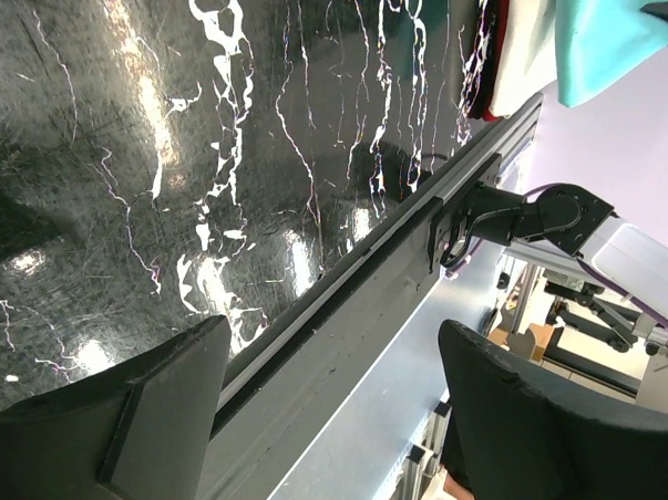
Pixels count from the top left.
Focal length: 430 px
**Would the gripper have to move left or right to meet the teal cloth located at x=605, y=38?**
Pretty sure it's right.

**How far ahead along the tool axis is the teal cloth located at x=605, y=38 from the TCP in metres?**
About 0.341m, forward only.

